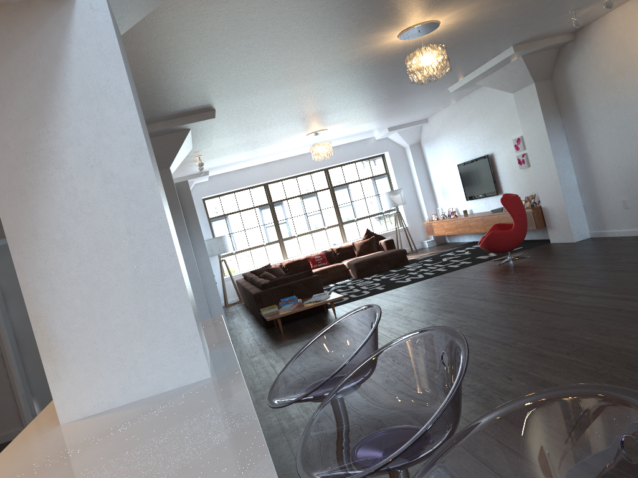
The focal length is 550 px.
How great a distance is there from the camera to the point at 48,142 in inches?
85.5

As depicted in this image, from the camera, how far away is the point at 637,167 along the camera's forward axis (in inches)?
291

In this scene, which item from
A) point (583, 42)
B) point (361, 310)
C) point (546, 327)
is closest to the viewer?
point (361, 310)

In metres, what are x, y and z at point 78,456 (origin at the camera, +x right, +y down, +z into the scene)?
(-0.74, 0.67, 1.71)

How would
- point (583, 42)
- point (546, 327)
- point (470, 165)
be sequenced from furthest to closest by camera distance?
point (470, 165)
point (583, 42)
point (546, 327)

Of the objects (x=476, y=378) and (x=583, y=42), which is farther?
(x=583, y=42)

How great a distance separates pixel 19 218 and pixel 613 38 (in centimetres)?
756

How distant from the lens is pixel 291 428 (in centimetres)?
390

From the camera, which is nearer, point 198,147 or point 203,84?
point 203,84

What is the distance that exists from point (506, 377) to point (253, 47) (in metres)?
3.41

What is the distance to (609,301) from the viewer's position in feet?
16.1

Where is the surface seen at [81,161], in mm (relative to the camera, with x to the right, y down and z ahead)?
(-942, -308, 2197)

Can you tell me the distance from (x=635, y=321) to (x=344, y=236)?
32.0 feet

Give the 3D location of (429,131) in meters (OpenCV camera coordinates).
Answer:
(2.60, -2.52, 12.97)

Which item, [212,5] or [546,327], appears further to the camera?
[546,327]

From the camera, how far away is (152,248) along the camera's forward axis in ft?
7.37

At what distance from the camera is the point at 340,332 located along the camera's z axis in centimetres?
220

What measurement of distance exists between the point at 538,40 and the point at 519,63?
548mm

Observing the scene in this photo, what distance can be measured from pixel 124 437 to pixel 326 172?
40.0 feet

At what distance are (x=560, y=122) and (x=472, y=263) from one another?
2586 millimetres

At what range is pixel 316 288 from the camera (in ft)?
27.6

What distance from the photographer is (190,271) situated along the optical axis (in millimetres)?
7334

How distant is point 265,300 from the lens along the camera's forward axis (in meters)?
8.23
